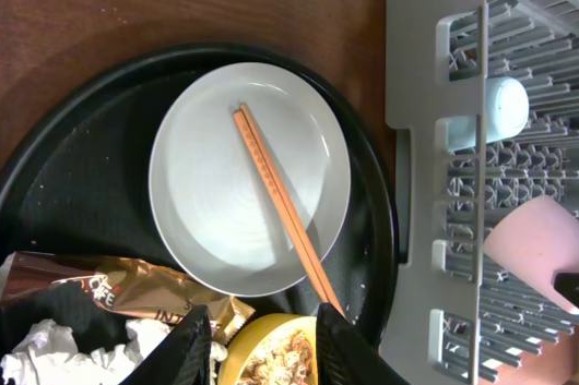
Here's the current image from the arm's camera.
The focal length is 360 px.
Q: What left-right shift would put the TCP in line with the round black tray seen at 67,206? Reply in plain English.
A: Should be 5 inches left.
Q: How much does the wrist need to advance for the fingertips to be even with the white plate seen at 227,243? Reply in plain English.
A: The white plate seen at 227,243 is 7 inches ahead.
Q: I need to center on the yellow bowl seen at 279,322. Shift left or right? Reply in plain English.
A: That's right.
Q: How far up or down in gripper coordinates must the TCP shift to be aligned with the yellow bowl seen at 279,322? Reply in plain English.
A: You'd move 5 inches down.
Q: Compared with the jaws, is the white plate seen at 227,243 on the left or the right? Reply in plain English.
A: I'd say left.
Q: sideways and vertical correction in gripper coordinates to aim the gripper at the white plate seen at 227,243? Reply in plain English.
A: You'd move 1 inch left and 4 inches down.
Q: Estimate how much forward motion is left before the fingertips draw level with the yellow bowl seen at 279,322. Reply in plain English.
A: Close to 5 inches.
